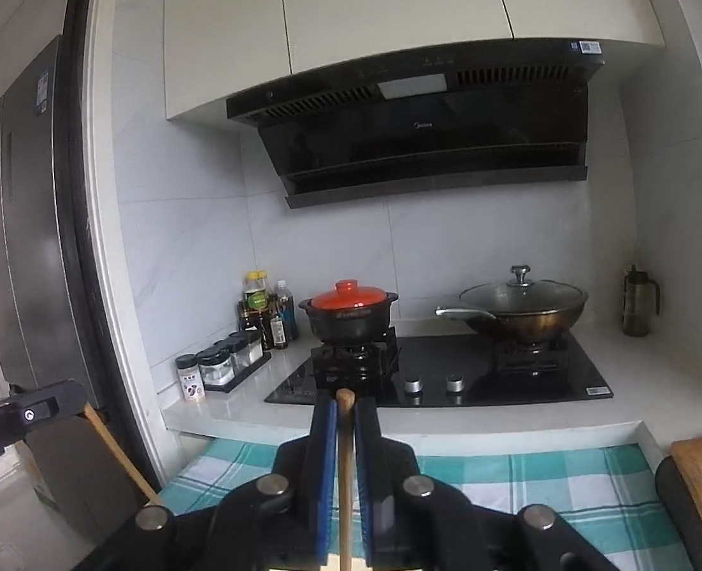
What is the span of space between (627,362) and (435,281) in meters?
0.618

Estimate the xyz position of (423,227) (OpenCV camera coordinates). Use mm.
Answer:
(220, -176, 1161)

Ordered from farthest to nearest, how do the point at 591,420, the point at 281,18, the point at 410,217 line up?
1. the point at 410,217
2. the point at 281,18
3. the point at 591,420

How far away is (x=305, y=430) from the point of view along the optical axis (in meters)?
0.716

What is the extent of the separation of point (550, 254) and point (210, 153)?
3.505ft

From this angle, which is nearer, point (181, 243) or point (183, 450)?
point (183, 450)

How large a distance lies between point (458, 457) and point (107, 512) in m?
1.178

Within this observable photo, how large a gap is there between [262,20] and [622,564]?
1.239m

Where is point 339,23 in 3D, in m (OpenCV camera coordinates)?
(-0.023, -0.588, 0.737)

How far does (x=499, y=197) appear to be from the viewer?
1076 millimetres

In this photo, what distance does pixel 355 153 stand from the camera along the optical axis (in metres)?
1.021

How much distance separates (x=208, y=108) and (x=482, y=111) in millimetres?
700

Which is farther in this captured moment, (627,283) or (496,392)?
(627,283)

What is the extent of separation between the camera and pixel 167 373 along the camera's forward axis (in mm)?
878

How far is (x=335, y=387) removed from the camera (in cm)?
88.3

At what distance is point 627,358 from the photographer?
2.492ft

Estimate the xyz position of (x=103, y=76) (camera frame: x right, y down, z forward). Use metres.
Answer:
(-0.563, -0.490, 0.675)

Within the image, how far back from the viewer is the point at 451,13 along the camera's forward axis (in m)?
0.666

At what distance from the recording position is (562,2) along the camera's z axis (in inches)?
23.11

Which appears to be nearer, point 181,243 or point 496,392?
point 496,392

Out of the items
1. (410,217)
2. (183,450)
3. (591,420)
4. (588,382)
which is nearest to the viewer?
(591,420)

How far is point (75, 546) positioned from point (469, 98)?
2.316m

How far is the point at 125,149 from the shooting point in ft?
2.527
